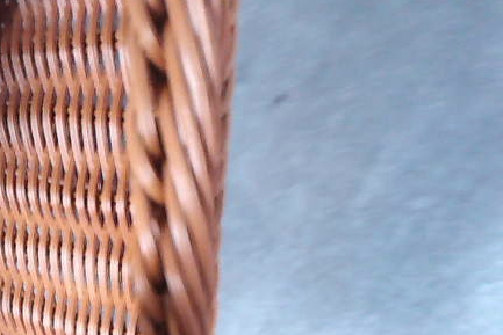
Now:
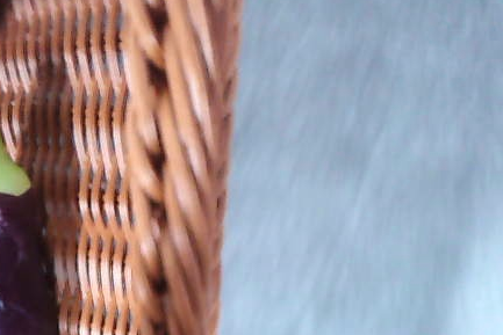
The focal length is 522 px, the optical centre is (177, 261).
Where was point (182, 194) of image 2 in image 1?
moved
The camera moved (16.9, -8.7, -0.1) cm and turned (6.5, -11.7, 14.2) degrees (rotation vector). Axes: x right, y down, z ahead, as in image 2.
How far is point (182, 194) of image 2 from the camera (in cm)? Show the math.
Match in image 1: it moved, so can't triangulate
Estimated depth ≈ 8.7 cm
